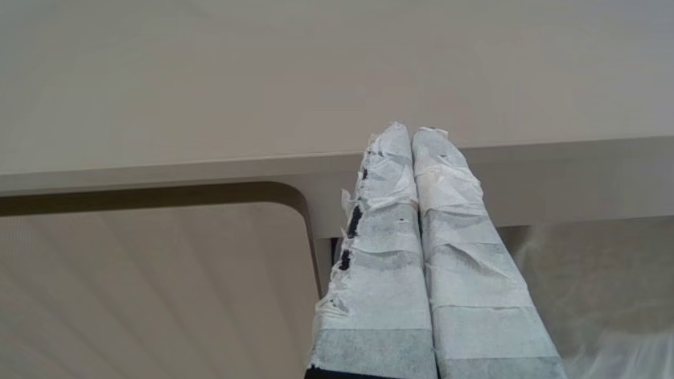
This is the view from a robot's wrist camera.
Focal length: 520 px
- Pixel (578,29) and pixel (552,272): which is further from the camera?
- Pixel (552,272)
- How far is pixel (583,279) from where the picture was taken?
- 69.7 cm
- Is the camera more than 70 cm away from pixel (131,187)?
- Nope
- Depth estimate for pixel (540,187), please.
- 32.0 cm
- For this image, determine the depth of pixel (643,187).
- 32.5 cm
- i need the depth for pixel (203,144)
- 30.4 cm
